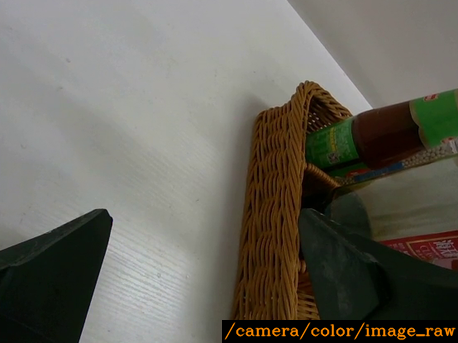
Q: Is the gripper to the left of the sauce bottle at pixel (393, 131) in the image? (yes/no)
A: Yes
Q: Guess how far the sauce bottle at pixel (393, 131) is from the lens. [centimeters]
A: 25.4
